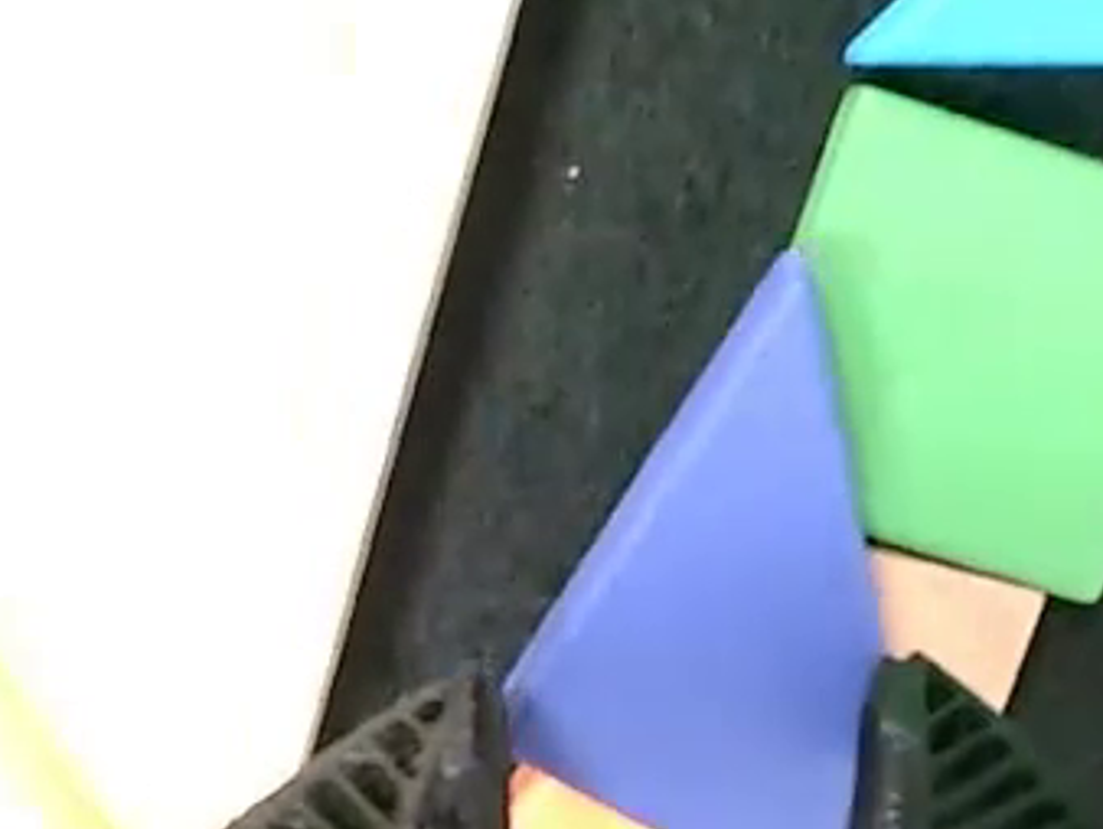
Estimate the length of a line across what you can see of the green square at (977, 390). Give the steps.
Real size ~ 3.6 cm
Edges: (923, 555), (1057, 149)
Apparent size = sqrt((1057 - 923)**2 + (555 - 149)**2) = 428 px
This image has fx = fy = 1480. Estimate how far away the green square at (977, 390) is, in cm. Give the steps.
Depth = focal length * real size / apparent size = 1480 * 3.6 / 428 = 12.4 cm
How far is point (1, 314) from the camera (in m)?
0.13
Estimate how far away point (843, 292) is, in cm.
12.5
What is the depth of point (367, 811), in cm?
11.2
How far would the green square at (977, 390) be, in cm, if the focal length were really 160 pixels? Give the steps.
Depth = focal length * real size / apparent size = 160 * 3.6 / 428 = 1.3 cm
